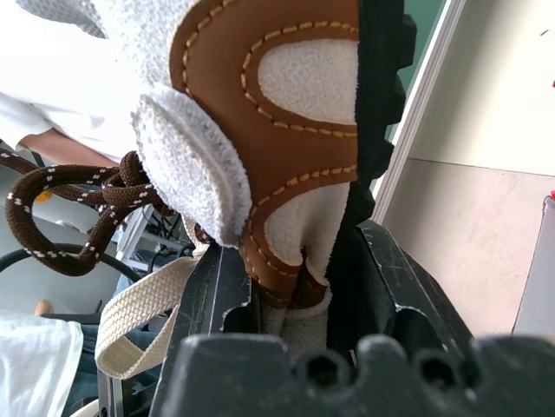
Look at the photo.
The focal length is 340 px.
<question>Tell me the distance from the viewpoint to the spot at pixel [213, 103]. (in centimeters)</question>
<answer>5.3 centimeters</answer>
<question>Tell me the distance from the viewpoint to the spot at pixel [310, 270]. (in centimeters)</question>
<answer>6.4 centimeters</answer>
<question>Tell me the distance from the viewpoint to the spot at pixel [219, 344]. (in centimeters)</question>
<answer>5.0 centimeters</answer>
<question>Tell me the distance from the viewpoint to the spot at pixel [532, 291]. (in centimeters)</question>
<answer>22.5 centimeters</answer>
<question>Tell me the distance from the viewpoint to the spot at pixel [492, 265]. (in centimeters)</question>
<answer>25.4 centimeters</answer>
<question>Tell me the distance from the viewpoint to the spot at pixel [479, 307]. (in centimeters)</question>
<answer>24.8 centimeters</answer>
